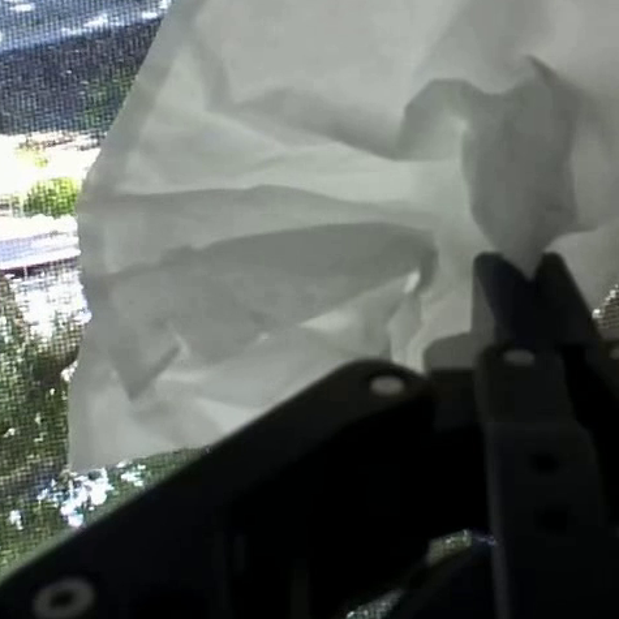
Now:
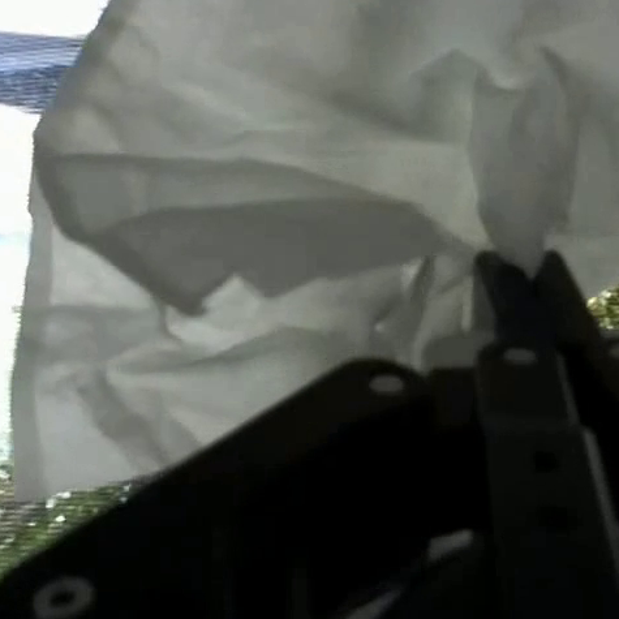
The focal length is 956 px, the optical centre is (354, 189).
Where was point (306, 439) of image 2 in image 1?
on the gripper
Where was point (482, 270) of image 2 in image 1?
moved
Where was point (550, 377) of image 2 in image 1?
on the gripper
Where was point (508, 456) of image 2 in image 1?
on the gripper
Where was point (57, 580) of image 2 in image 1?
on the gripper
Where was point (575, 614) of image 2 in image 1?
on the gripper
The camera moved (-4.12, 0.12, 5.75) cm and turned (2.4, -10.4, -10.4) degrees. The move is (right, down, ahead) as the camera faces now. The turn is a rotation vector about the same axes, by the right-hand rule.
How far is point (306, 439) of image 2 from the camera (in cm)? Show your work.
Match in image 1: it moves with the camera, so can't triangulate
Depth by eye ≈ 10.8 cm
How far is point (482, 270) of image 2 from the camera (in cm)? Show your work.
Match in image 1: it moved, so can't triangulate
Depth by eye ≈ 16.2 cm
